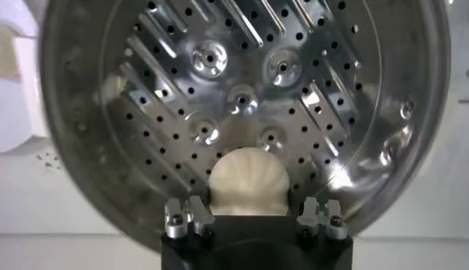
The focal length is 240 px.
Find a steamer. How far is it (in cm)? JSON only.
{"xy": [234, 74], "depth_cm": 23.0}
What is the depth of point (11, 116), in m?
0.376
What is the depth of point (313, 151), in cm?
25.9
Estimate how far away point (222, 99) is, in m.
0.240
